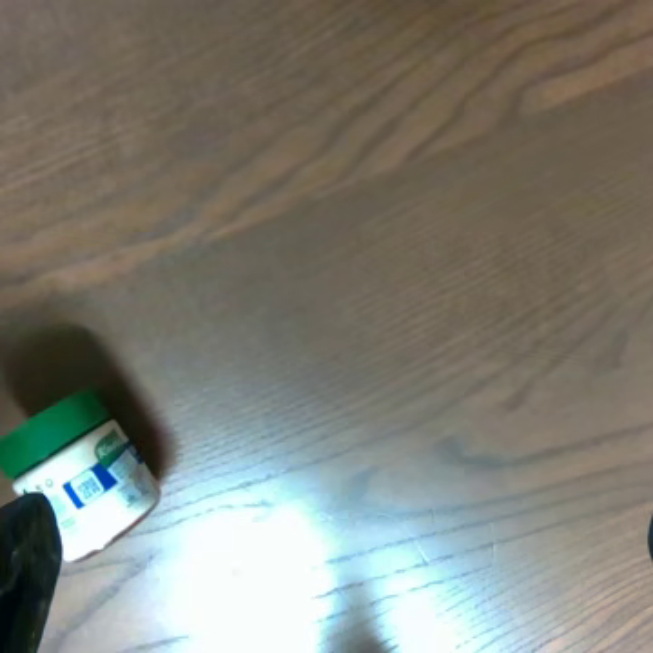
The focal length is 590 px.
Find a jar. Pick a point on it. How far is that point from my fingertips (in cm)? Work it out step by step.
Where the fingertips would meet: at (341, 540), depth ~ 9.5 cm
Jar: at (68, 456), depth ~ 32.4 cm
Ahead = object depth - fingertip depth = 32.4 - 9.5 = 22.9 cm
Right of the fingertips ~ -15.2 cm
Down from the fingertips ~ 3.8 cm
Straight-line distance = sqrt(ahead**2 + right**2 + down**2) = sqrt(22.9**2 + (-15.2)**2 + 3.8**2) = 27.7 cm
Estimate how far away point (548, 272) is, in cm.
39.5
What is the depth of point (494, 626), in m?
0.41
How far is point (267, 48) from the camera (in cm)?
37.9
